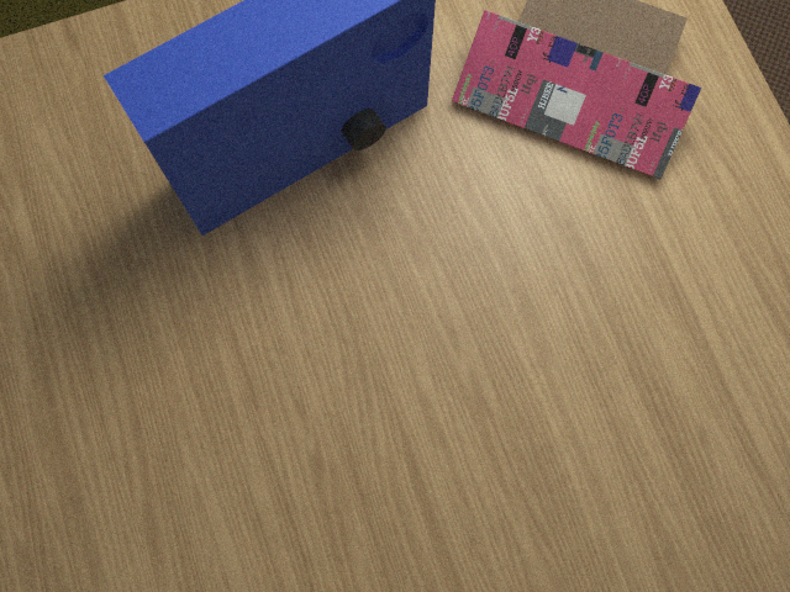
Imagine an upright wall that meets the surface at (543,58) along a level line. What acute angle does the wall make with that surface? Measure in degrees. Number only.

59

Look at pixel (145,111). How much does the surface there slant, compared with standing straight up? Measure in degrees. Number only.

90

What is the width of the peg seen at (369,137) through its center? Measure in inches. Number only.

1.2

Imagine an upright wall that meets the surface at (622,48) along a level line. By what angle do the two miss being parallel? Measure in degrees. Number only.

90

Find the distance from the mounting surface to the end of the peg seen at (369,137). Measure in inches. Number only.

0.6

